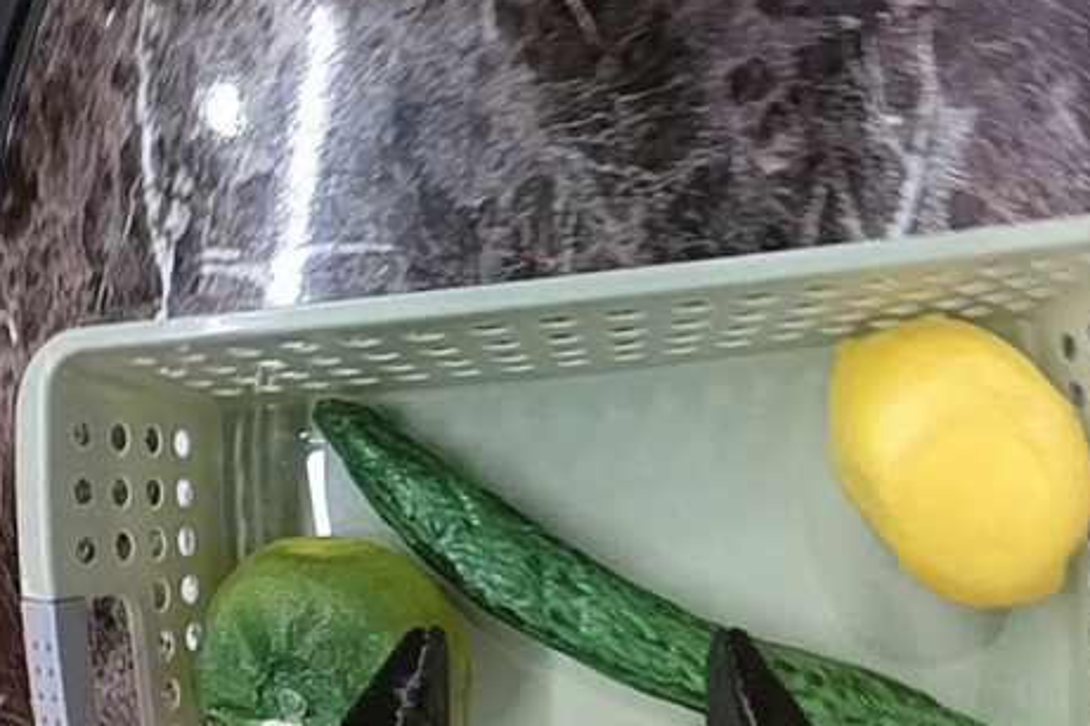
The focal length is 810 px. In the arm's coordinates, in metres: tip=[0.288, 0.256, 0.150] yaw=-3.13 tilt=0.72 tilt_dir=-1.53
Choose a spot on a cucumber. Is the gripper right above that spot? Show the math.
Cucumber: pixel (535, 582)
Going straight down, the gripper lands at: (592, 569)
Error right in the image ≈ -0.015 m
Error up in the image ≈ -0.003 m
Image right, in the arm's axes = (cos(yaw), sin(yaw)) = (cos(-3.13), sin(-3.13)) = (-1.000, -0.012)
Image up, in the arm's axes = (-sin(yaw), cos(yaw)) = (0.012, -1.000)
Move = error right × image right + error up × image up = -0.015 × (-1.000, -0.012) + (-0.003) × (0.012, -1.000) = (0.015, 0.003) m
New position = tip + move = (0.288, 0.256) + (0.015, 0.003) = (0.303, 0.259) m
Length of the move = √(0.015² + 0.003²) = 0.015 m
Lined up (within 0.02 m)? 0.015 < 0.02, so yes
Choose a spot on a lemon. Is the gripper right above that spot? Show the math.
Lemon: pixel (961, 452)
Going straight down, the gripper lands at: (592, 569)
Error right in the image ≈ 0.088 m
Error up in the image ≈ 0.026 m
Image right, in the arm's axes = (cos(yaw), sin(yaw)) = (cos(-3.13), sin(-3.13)) = (-1.000, -0.012)
Image up, in the arm's axes = (-sin(yaw), cos(yaw)) = (0.012, -1.000)
Move = error right × image right + error up × image up = 0.088 × (-1.000, -0.012) + 0.026 × (0.012, -1.000) = (-0.088, -0.027) m
New position = tip + move = (0.288, 0.256) + (-0.088, -0.027) = (0.200, 0.229) m
Length of the move = √((-0.088)² + (-0.027)²) = 0.092 m
Lined up (within 0.02 m)? 0.092 ≥ 0.02, so no
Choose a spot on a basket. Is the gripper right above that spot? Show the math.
Basket: pixel (166, 452)
Going straight down, the gripper lands at: (592, 569)
Error right in the image ≈ -0.121 m
Error up in the image ≈ 0.027 m
Image right, in the arm's axes = (cos(yaw), sin(yaw)) = (cos(-3.13), sin(-3.13)) = (-1.000, -0.012)
Image up, in the arm's axes = (-sin(yaw), cos(yaw)) = (0.012, -1.000)
Move = error right × image right + error up × image up = -0.121 × (-1.000, -0.012) + 0.027 × (0.012, -1.000) = (0.121, -0.026) m
New position = tip + move = (0.288, 0.256) + (0.121, -0.026) = (0.409, 0.230) m
Length of the move = √(0.121² + (-0.026)²) = 0.124 m
Lined up (within 0.02 m)? 0.124 ≥ 0.02, so no
